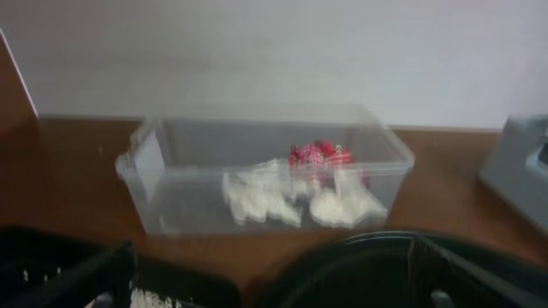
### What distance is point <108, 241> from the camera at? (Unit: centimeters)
Roughly 31.4 cm from the viewpoint.

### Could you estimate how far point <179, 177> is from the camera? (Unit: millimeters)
270 mm from the camera.

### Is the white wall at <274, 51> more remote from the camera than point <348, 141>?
yes

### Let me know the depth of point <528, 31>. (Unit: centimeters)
I'd say 50.1 cm.

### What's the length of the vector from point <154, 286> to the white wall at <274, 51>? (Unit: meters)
The distance is about 0.431 m.

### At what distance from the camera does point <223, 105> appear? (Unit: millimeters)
Approximately 587 mm.

